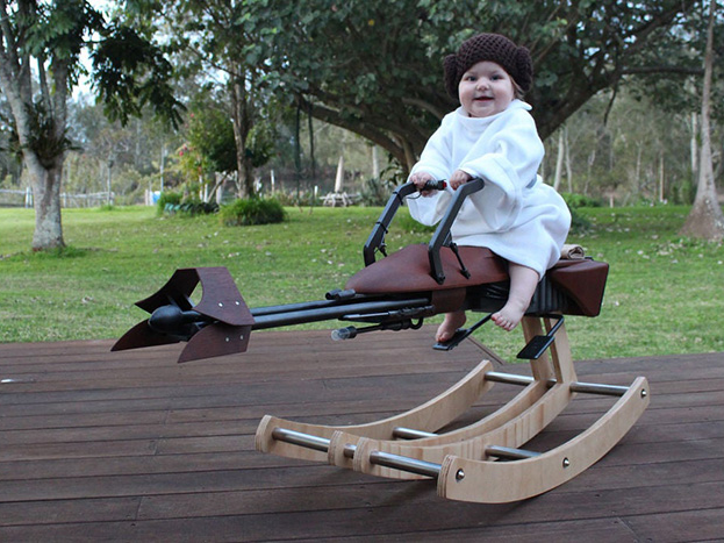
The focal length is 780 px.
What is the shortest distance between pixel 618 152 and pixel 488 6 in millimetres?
29530

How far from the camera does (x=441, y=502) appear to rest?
217 cm

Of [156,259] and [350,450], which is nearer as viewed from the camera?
[350,450]

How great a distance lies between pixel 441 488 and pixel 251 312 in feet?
2.10

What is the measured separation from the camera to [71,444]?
264 centimetres

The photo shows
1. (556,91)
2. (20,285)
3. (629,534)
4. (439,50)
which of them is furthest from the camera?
(556,91)

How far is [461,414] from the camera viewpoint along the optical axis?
299 cm

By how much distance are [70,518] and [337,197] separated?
22919 millimetres

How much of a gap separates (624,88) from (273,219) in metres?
20.0

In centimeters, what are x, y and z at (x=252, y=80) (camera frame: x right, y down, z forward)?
(-143, -250, 1015)

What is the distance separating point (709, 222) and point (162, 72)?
23.0ft

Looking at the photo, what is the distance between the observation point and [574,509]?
2101mm

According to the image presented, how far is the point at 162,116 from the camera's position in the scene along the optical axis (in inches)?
403

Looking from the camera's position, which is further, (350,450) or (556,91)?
(556,91)

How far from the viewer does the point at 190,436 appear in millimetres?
2727

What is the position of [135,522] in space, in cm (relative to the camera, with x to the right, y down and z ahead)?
(-59, 65, 201)

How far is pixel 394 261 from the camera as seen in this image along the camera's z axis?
2074 millimetres

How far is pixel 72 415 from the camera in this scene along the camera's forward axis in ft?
9.76

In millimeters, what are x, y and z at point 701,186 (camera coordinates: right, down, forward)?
(4222, -1056, 9703)

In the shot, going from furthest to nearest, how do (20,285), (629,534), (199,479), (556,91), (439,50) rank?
(556,91) → (439,50) → (20,285) → (199,479) → (629,534)

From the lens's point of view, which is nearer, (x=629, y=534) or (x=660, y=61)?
(x=629, y=534)

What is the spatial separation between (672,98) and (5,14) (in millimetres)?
9871

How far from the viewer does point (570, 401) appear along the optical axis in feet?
9.56
